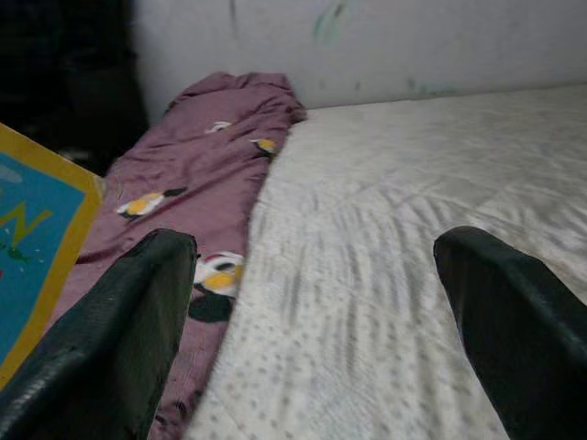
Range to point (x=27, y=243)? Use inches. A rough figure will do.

Approx. 9 in.

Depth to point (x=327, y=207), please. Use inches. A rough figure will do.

Approx. 26 in.

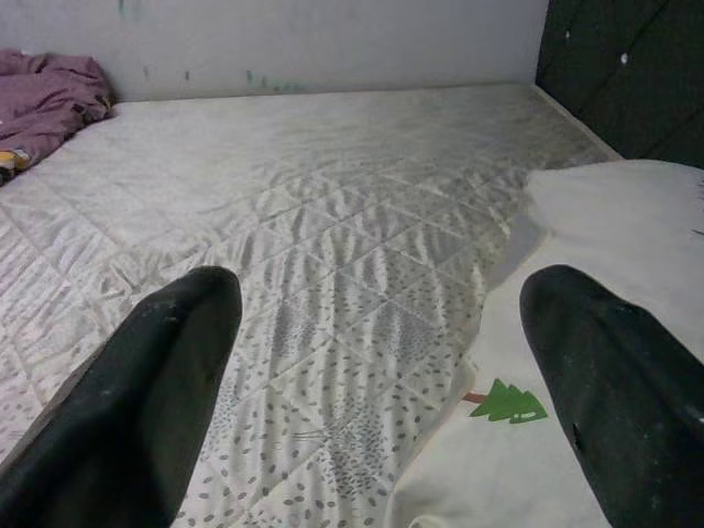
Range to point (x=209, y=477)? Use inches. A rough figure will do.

Approx. 16 in.

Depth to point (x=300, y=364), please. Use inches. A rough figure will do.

Approx. 20 in.

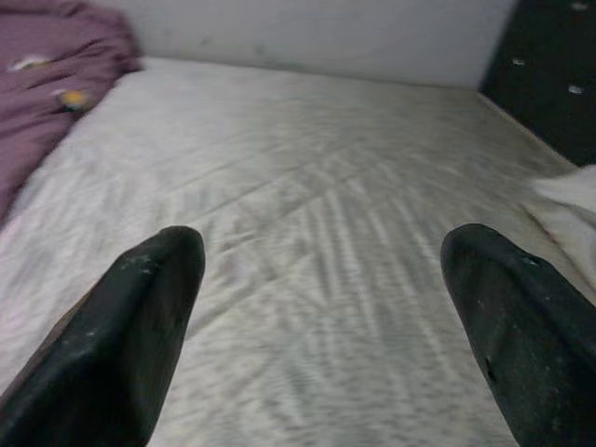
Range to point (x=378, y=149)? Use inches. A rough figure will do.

Approx. 37 in.

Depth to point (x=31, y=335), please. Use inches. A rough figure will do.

Approx. 18 in.

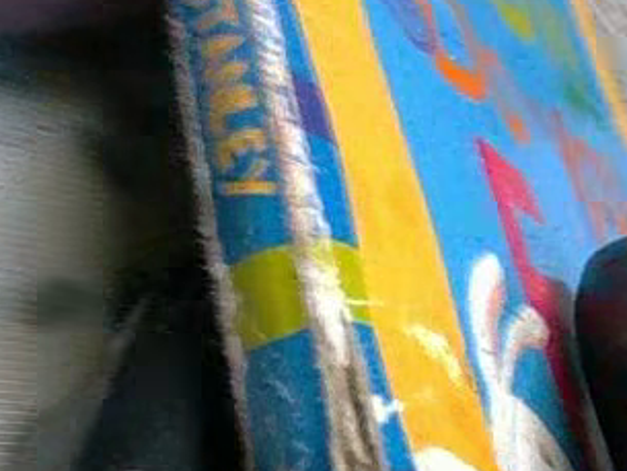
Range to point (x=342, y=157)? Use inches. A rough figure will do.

Approx. 3 in.

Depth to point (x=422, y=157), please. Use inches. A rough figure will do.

Approx. 4 in.

